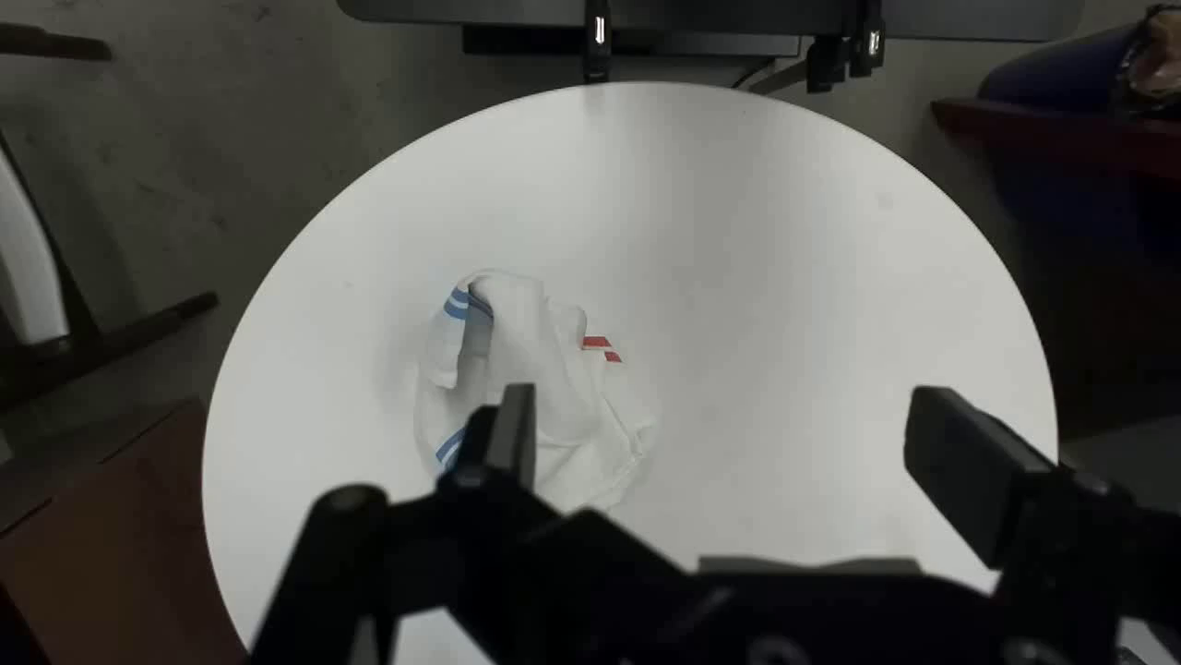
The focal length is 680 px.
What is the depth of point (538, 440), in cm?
58.2
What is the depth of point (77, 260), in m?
1.475
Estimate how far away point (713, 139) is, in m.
0.632
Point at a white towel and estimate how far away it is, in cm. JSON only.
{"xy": [506, 335], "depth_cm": 57.3}
